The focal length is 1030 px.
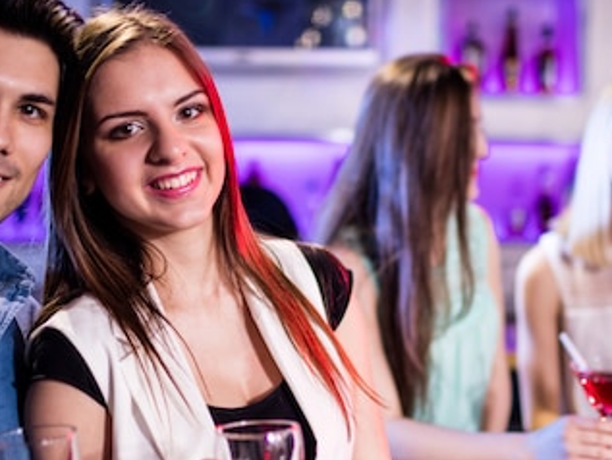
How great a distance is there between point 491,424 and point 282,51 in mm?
2206

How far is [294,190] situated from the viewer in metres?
4.60

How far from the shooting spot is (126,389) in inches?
59.8

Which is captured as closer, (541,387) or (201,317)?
(201,317)

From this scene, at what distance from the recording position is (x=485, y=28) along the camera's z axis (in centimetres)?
457

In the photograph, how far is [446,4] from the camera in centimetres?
433

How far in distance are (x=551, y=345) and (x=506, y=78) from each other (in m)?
2.00

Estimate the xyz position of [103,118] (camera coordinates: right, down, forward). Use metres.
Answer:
(-0.31, -0.17, 1.62)

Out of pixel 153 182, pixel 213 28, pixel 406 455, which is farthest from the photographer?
pixel 213 28

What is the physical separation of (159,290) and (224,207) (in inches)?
7.3

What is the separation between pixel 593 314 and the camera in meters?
2.75

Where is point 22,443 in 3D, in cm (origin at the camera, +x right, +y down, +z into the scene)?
(-33, 25, 119)

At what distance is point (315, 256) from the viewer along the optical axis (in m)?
1.86

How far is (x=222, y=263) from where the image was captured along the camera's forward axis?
1794 millimetres

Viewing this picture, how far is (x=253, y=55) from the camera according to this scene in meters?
4.31

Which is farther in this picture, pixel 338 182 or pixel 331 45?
pixel 331 45

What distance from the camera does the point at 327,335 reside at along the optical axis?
1.73m

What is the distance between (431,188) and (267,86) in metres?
1.93

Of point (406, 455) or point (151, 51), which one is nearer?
point (151, 51)

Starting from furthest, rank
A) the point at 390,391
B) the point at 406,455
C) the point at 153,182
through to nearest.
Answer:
the point at 390,391
the point at 406,455
the point at 153,182

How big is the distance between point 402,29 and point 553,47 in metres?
0.72

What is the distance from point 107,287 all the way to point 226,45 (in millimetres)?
2830

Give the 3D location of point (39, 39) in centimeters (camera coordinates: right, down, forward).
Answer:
(-39, -28, 155)
